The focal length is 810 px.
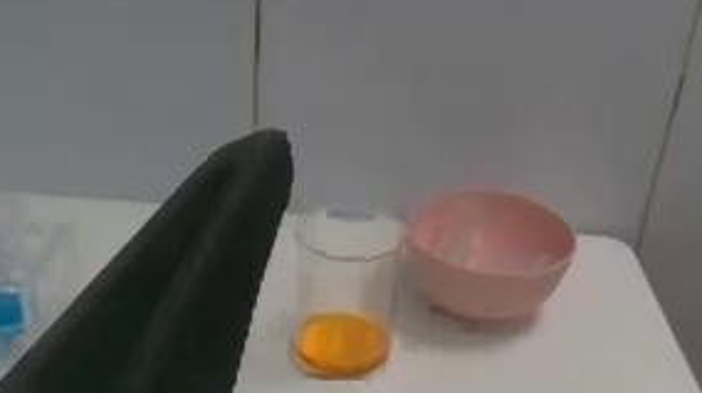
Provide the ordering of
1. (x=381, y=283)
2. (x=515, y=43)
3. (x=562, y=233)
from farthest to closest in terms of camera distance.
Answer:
(x=515, y=43) > (x=562, y=233) > (x=381, y=283)

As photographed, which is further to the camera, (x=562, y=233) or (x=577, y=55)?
(x=577, y=55)

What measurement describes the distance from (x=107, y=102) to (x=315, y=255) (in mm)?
317

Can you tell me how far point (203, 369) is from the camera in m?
0.097

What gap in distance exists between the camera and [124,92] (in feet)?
2.557

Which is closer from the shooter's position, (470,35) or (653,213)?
(470,35)

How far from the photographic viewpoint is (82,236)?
0.768m

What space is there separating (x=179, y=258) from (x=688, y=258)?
2.718ft

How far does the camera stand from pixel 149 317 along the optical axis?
9.3cm

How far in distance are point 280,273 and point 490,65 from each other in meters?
0.269

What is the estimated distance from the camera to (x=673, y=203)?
2.624 feet

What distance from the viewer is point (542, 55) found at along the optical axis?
73.8cm

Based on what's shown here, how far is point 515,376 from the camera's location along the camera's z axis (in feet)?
2.007

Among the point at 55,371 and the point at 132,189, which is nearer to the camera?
the point at 55,371

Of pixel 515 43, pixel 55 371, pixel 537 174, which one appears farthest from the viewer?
pixel 537 174

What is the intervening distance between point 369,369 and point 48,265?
0.904 ft

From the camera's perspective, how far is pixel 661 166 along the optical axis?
78.2 centimetres

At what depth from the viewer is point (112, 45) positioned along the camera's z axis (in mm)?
760

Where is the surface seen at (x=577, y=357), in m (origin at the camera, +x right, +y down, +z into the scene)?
(0.184, 0.131, 0.633)

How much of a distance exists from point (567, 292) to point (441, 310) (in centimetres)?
12.5

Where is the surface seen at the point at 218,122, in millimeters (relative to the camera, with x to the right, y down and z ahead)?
(-118, -69, 788)

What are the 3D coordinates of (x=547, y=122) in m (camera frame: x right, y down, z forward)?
(0.192, -0.073, 0.768)

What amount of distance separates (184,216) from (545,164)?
71.9cm
